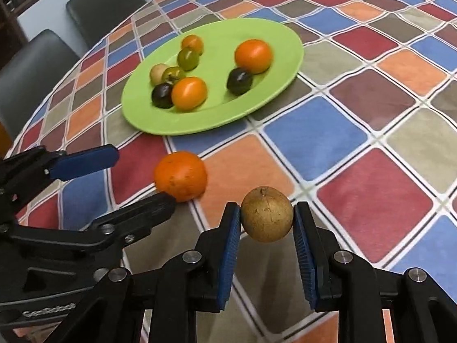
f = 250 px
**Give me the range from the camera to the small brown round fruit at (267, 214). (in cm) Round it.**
roughly 11 cm

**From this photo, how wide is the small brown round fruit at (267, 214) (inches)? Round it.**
roughly 1 in

